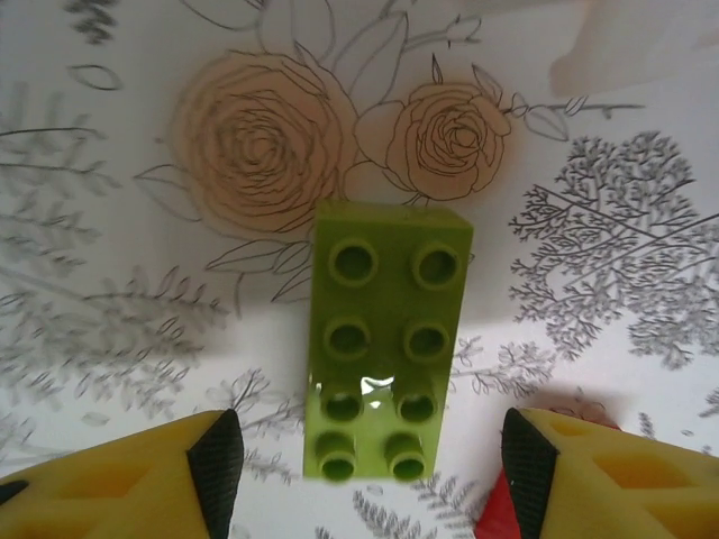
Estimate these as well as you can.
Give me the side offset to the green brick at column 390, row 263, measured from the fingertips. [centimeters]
right by 0.3 centimetres
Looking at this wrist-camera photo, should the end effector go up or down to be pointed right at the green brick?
up
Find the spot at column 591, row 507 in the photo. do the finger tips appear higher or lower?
higher
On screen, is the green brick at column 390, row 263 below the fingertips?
no
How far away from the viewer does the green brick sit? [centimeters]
8.5 centimetres
